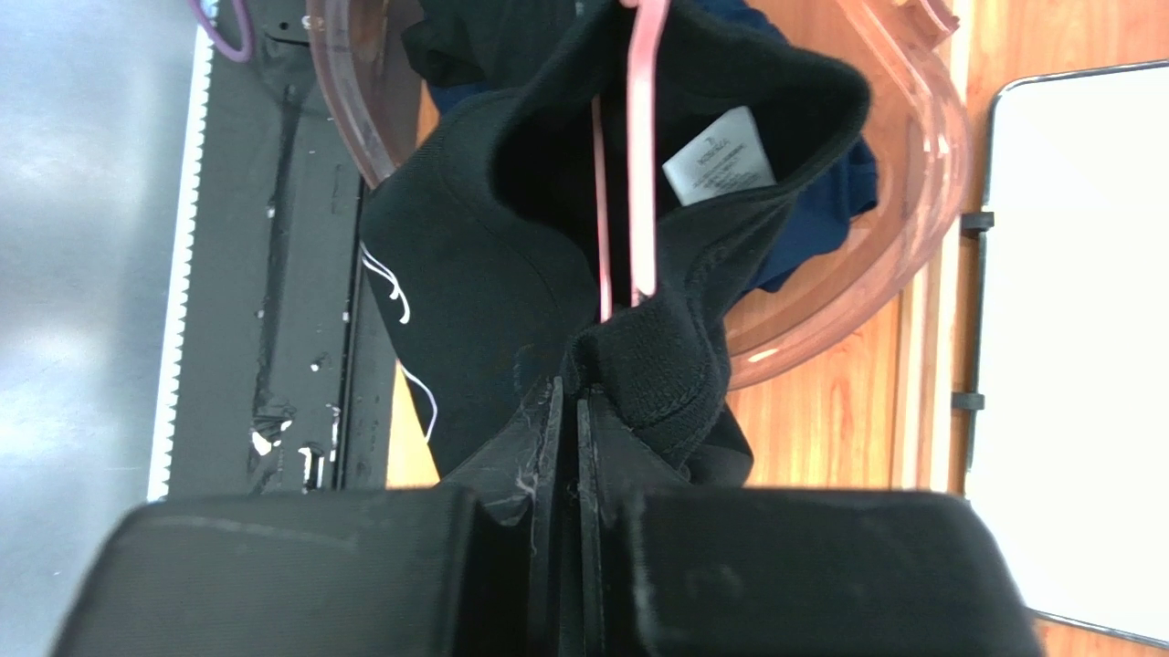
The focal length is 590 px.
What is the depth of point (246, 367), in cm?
43.6
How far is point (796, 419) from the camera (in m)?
0.484
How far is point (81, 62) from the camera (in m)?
0.427
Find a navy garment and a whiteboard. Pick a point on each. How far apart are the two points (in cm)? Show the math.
Navy garment: pixel (837, 197), depth ≈ 42.5 cm
Whiteboard: pixel (1069, 454), depth ≈ 44.0 cm
Gap in the image plane ≈ 26.4 cm
Depth gap = 44.0 - 42.5 = 1.5 cm
Distance = sqrt(gap in the image plane^2 + depth gap^2) = sqrt(26.4^2 + 1.5^2) = 26.4 cm
